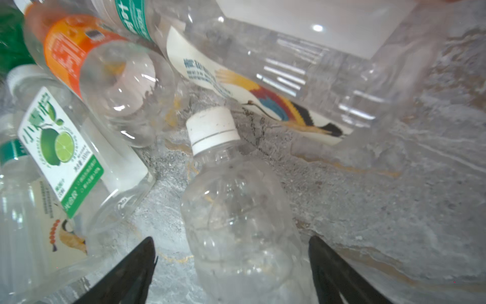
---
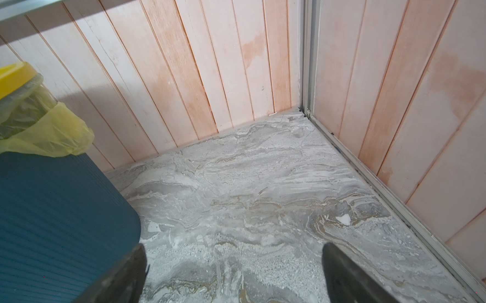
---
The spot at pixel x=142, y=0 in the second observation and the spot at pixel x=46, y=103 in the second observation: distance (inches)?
approx. 11.0 inches

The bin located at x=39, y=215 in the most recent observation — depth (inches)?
approx. 7.8 inches

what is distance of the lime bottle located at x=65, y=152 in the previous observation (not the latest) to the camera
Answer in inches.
approx. 5.3 inches

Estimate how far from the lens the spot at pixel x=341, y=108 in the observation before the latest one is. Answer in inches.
approx. 2.7 inches

